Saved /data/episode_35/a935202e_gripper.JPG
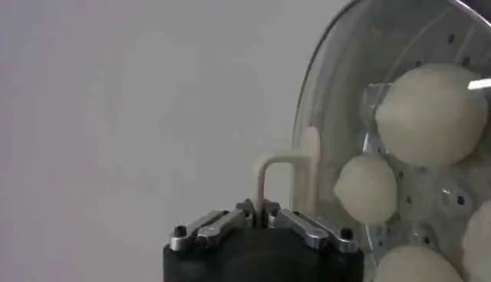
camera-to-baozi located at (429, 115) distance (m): 0.164
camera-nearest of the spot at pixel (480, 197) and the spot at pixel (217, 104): spot at pixel (480, 197)
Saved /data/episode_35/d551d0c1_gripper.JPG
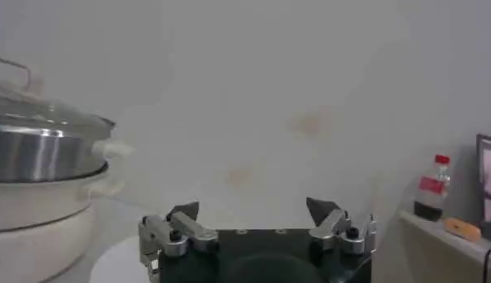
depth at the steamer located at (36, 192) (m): 0.304
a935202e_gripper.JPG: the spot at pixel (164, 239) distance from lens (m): 0.483
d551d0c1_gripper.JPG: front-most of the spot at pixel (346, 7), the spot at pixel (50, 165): spot at pixel (50, 165)
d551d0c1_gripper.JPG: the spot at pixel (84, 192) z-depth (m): 0.359
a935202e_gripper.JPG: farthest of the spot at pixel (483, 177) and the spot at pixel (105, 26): spot at pixel (105, 26)
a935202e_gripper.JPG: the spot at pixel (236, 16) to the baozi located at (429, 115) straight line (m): 0.369
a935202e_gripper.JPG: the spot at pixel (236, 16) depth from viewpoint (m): 0.443
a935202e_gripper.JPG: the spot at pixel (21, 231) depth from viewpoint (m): 0.464
